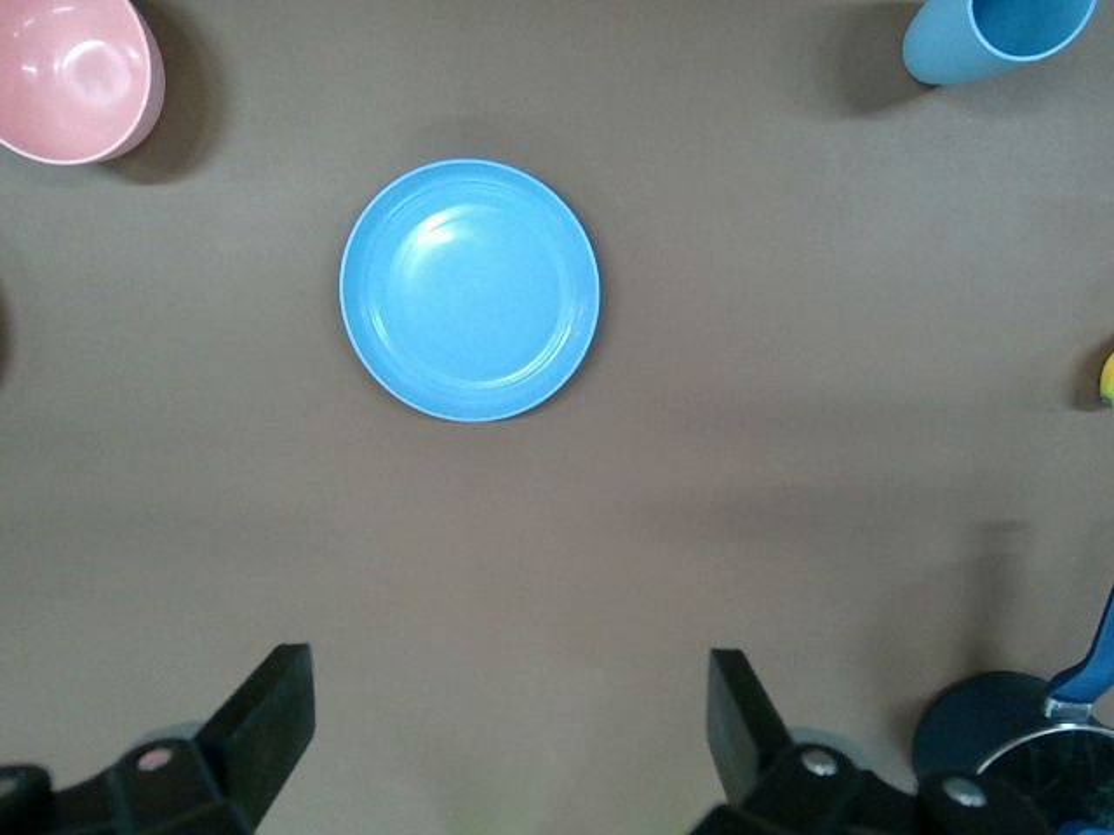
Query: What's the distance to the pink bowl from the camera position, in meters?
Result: 0.490 m
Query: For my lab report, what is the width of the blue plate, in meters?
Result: 0.202 m
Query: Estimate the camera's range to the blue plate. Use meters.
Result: 0.530 m
